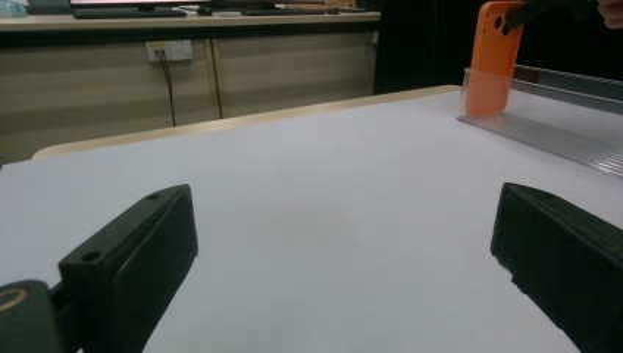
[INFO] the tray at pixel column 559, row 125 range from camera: 35.5 cm
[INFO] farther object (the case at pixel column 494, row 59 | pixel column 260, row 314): the case at pixel column 494, row 59
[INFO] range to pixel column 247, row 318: 17.9 cm
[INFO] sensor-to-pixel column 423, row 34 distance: 134.7 cm
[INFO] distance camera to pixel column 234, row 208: 27.1 cm
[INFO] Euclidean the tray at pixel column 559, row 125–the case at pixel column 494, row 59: 13.9 cm
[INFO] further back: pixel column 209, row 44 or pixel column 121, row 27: pixel column 209, row 44
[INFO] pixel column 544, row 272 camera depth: 7.5 cm
